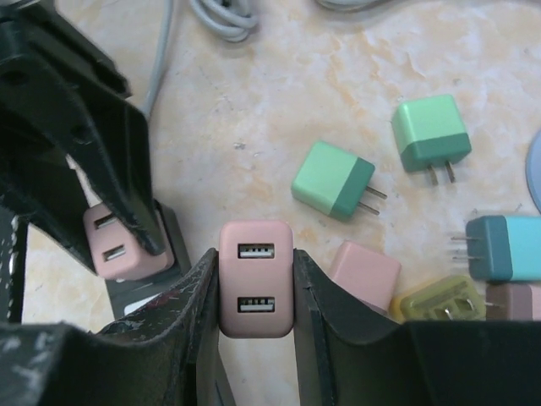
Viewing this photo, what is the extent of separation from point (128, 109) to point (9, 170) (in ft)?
0.20

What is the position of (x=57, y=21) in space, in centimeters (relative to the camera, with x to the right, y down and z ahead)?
(-8.3, -7.0, 14.1)

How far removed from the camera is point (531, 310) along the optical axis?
0.22m

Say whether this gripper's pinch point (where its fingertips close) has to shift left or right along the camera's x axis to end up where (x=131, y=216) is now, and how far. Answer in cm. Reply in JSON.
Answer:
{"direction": "left", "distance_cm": 6.4}

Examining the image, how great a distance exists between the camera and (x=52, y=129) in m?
0.14

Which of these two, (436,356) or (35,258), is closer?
(436,356)

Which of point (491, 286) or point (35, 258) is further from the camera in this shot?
point (35, 258)

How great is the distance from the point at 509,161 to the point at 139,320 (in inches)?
11.10

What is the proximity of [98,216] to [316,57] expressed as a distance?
20.5cm

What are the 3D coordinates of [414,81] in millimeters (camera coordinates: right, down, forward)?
(112, -94, 284)

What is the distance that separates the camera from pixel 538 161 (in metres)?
0.25

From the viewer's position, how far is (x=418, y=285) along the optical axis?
0.814 feet

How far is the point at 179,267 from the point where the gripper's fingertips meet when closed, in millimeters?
101

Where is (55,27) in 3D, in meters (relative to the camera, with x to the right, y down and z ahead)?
(-0.082, -0.067, 0.139)

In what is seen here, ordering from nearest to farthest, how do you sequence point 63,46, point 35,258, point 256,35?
point 63,46 < point 35,258 < point 256,35

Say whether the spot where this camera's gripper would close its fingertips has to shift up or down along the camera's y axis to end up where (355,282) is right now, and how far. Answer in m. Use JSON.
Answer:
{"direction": "down", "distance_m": 0.027}

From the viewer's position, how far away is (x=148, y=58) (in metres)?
0.30

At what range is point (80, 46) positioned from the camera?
0.16 m

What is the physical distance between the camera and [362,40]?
295mm

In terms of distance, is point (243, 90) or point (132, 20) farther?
point (132, 20)

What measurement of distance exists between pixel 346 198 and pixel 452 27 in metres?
0.18

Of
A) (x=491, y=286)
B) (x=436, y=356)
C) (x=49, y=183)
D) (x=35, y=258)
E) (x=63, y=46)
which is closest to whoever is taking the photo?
(x=436, y=356)

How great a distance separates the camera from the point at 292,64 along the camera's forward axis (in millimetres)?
293

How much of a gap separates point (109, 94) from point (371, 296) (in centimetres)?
18.2

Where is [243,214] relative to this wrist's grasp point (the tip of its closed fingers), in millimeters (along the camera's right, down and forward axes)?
(-16, -13, 118)

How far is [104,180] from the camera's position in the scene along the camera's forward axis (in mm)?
163

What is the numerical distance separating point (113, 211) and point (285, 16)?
22.3cm
